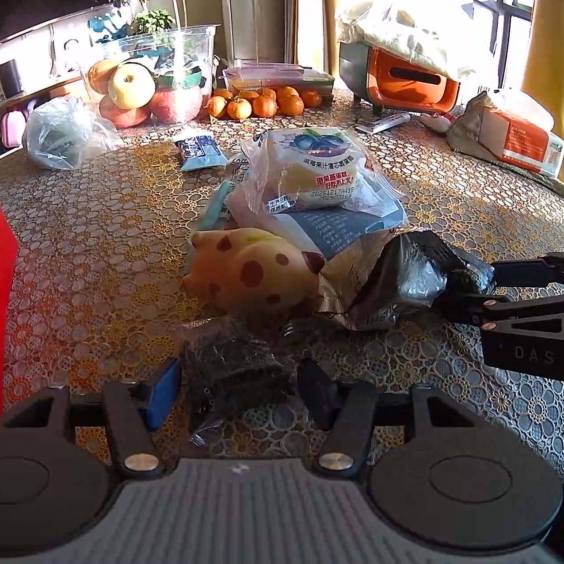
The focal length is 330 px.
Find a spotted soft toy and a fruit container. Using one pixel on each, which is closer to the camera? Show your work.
Spotted soft toy: pixel (246, 271), depth ≈ 15.5 cm
Fruit container: pixel (162, 74), depth ≈ 38.6 cm
Compare the depths: 15.5 < 38.6
Closer to the camera: spotted soft toy
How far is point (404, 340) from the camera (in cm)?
17.7
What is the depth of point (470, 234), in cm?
24.3
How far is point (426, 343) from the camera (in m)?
0.17
